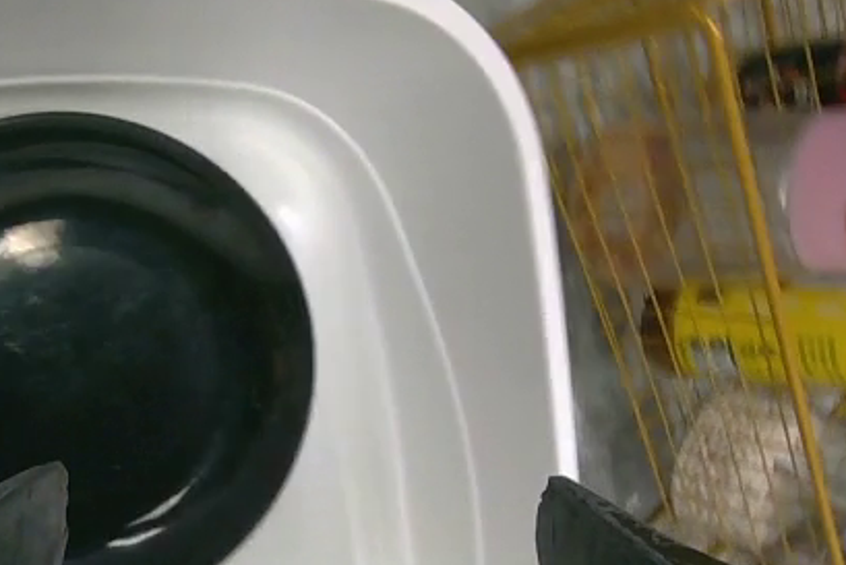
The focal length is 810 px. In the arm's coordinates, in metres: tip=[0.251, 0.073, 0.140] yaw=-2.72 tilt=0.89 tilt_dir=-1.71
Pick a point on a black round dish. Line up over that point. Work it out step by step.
Black round dish: at (56, 284)
Going straight down, the gripper lands at: (110, 399)
Offset right in the picture ≈ -0.014 m
Offset up in the picture ≈ 0.034 m
Picture right, in the arm's axes = (cos(yaw), sin(yaw)) = (cos(-2.72), sin(-2.72)) = (-0.912, -0.409)
Picture up, in the arm's axes = (-sin(yaw), cos(yaw)) = (0.409, -0.912)
Move = offset right · picture right + offset up · picture up = -0.014 · (-0.912, -0.409) + 0.034 · (0.409, -0.912) = (0.027, -0.025) m
Goal = tip + move = (0.251, 0.073) + (0.027, -0.025) = (0.278, 0.048) m
Length of the move = √(0.027² + (-0.025)²) = 0.037 m
Already lined up (within 0.02 m)? 0.037 ≥ 0.02, so no
